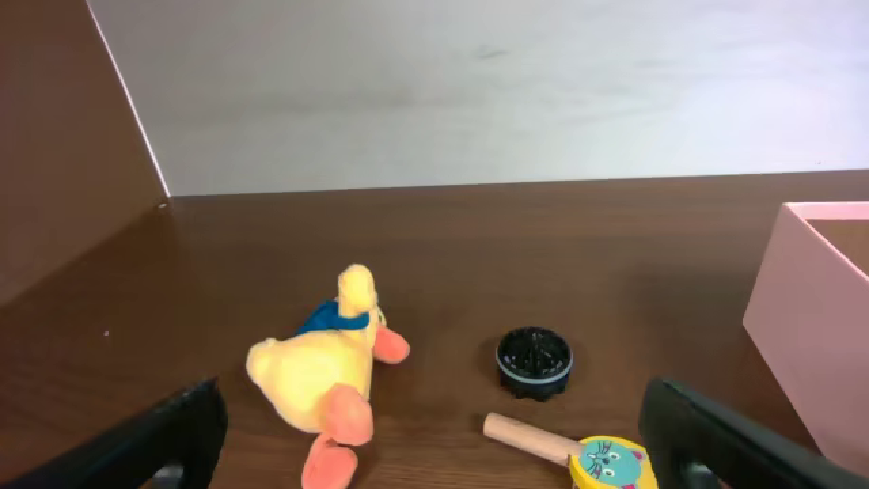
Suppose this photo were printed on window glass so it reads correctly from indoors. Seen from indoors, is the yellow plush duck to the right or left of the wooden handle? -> left
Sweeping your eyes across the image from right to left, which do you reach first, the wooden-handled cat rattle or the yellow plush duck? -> the wooden-handled cat rattle
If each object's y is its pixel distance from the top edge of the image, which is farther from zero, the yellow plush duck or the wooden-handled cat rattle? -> the wooden-handled cat rattle
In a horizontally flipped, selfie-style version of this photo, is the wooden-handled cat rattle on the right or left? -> left
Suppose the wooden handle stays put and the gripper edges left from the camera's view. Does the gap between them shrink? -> no
